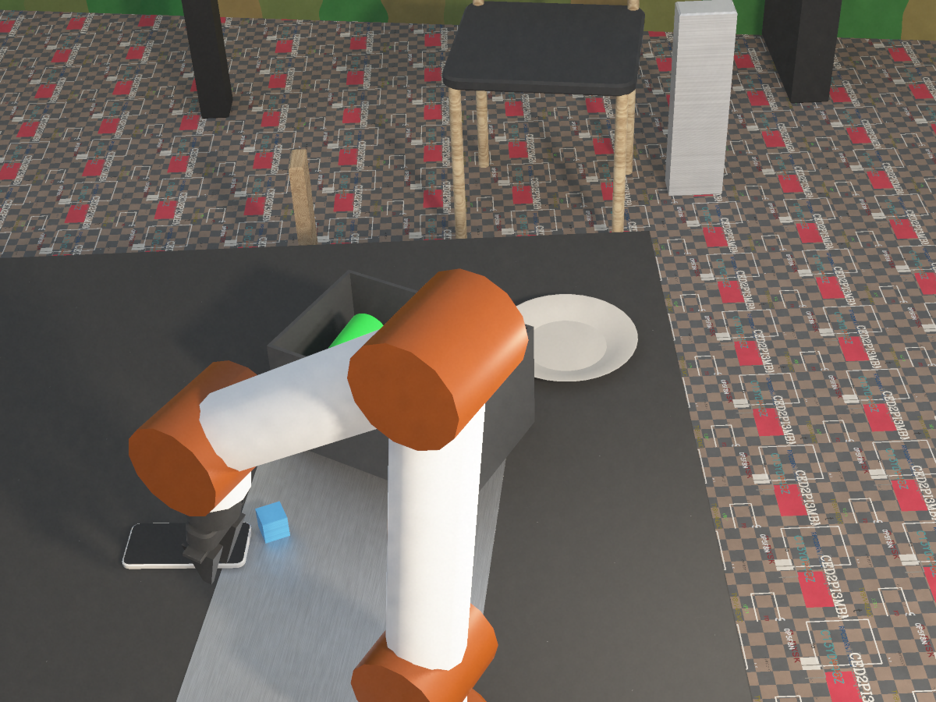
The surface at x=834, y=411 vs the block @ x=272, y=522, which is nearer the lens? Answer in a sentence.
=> In the comparison between the surface at x=834, y=411 and the block @ x=272, y=522, the closer to the camera is the block @ x=272, y=522.
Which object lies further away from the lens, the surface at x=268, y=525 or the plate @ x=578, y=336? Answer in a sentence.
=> Of the surface at x=268, y=525 and the plate @ x=578, y=336, the more distant from the viewpoint is the plate @ x=578, y=336.
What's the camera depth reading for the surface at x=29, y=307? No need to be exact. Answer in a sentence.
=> Looking through the camera, the surface at x=29, y=307 is about 2.3 m away.
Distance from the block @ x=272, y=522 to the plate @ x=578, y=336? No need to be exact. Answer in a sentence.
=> The plate @ x=578, y=336 and the block @ x=272, y=522 are 0.6 m apart.
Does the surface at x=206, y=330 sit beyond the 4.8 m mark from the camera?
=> no
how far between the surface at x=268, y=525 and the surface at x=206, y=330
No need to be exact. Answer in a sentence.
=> distance from the surface at x=268, y=525 to the surface at x=206, y=330 is roughly 0.5 m
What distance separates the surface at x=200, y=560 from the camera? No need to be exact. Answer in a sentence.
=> The surface at x=200, y=560 sits 1.5 m from the camera.
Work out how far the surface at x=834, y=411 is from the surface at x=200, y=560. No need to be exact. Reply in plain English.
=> Straight-line distance, the surface at x=834, y=411 to the surface at x=200, y=560: 1.8 m.
